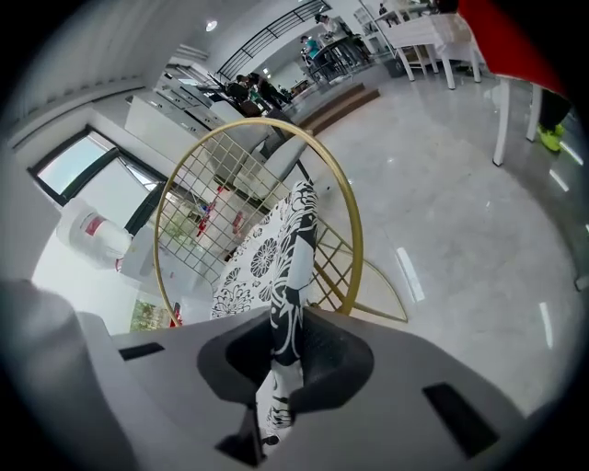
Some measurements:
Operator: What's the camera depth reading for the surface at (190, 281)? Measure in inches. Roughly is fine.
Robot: roughly 26 inches
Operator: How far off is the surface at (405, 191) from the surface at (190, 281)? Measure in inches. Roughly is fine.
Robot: roughly 48 inches
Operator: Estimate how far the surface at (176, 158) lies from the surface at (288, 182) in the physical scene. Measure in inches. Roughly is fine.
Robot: roughly 49 inches
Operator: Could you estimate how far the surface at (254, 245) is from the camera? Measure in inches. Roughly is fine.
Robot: roughly 13 inches
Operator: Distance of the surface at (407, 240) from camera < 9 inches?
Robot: no
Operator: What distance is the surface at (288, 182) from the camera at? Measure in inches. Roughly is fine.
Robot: roughly 55 inches
